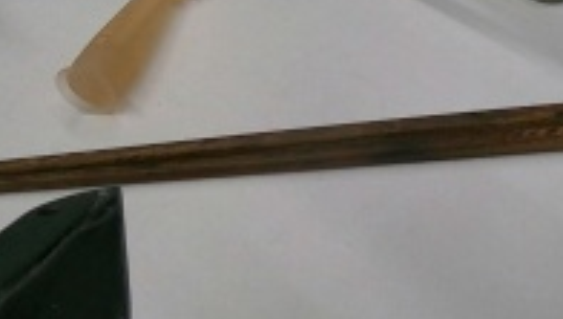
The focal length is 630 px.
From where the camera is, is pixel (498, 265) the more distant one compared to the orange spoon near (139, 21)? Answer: nope
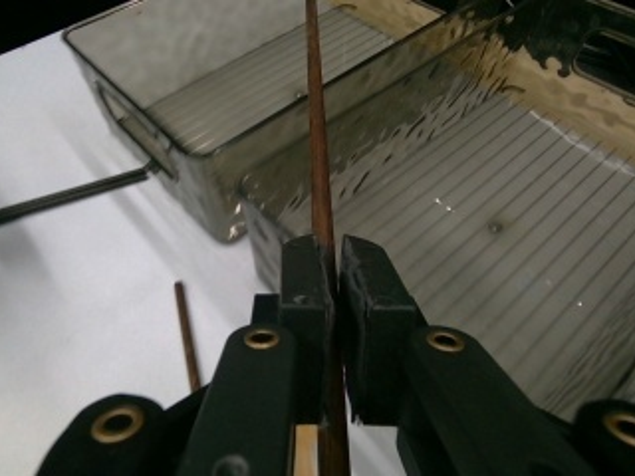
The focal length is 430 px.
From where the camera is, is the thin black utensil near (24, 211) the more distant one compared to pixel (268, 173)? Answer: yep
